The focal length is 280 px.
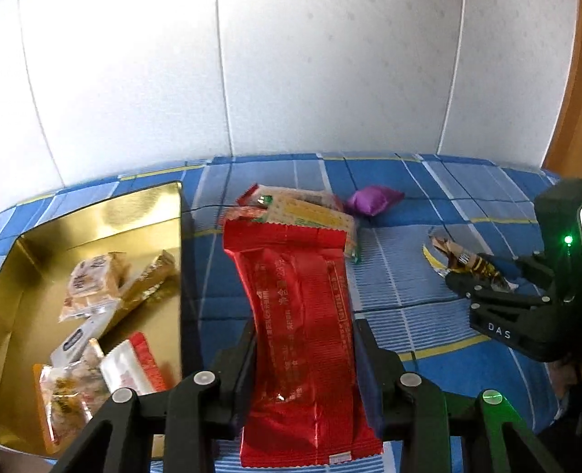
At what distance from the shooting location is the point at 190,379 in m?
0.074

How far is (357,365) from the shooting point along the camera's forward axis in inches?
3.79

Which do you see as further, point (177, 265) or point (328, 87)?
point (328, 87)

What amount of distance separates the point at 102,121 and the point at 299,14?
366 millimetres

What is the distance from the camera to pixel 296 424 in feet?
0.292

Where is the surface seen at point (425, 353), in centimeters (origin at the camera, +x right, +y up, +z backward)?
(10.5, -9.1, -18.7)

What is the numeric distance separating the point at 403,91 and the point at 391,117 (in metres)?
0.052

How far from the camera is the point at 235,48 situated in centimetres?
34.3

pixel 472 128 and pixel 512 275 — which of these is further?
pixel 472 128

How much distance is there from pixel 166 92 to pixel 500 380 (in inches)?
21.64

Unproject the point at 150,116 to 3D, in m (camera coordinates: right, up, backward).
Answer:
(-0.236, 0.202, -0.395)

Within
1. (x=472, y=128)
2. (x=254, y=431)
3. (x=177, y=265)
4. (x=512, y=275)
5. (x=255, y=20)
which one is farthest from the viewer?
(x=472, y=128)

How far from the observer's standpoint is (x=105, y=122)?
1.260ft

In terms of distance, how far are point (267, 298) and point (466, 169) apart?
442mm

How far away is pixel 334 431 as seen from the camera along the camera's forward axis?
88 millimetres

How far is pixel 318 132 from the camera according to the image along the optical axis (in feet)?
1.473

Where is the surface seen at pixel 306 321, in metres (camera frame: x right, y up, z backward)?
(0.006, -0.034, -0.109)

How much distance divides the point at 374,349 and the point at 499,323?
120 mm

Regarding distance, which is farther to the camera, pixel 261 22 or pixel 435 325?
pixel 261 22

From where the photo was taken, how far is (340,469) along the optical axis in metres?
0.128

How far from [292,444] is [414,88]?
50.1cm

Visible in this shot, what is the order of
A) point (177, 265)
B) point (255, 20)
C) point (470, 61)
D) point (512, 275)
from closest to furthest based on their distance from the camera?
point (512, 275) < point (177, 265) < point (255, 20) < point (470, 61)

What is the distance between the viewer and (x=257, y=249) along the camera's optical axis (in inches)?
4.85
